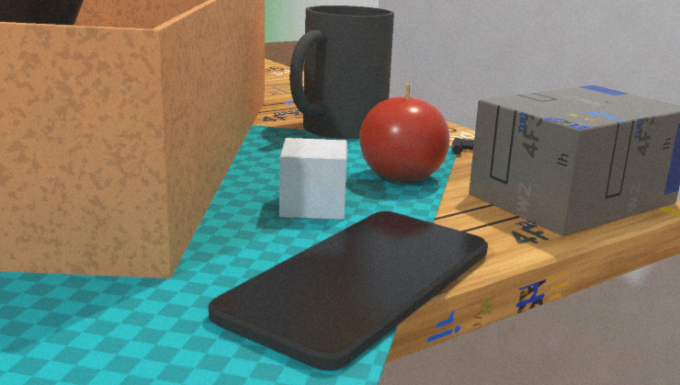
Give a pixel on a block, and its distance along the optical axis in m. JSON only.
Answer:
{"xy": [312, 178], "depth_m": 0.433}

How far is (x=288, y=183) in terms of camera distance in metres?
0.434

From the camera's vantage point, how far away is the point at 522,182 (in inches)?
17.87

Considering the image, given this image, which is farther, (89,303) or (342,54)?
(342,54)

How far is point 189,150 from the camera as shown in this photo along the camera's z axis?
1.295 feet

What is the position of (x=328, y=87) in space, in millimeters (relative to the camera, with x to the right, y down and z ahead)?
(-9, -85, 597)

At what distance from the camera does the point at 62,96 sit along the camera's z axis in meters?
0.334

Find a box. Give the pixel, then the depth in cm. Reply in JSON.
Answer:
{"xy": [578, 155], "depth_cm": 41.8}

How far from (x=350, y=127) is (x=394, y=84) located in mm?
625

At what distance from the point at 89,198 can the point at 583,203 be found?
0.276 m

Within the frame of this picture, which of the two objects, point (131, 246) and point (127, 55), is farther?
point (131, 246)

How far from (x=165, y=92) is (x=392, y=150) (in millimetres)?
183

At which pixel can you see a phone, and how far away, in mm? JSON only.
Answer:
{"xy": [347, 288], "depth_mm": 342}

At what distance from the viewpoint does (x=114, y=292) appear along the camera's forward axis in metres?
0.348

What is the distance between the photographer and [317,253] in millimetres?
378

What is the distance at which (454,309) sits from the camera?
1.205 ft

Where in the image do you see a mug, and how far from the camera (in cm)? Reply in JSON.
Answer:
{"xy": [342, 67], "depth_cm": 58.9}

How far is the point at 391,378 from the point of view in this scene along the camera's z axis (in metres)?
1.364

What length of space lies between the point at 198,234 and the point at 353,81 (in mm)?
229

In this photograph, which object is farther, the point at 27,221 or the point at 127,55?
the point at 27,221

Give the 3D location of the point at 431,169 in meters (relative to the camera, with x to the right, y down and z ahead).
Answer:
(0.062, -0.015, 0.494)
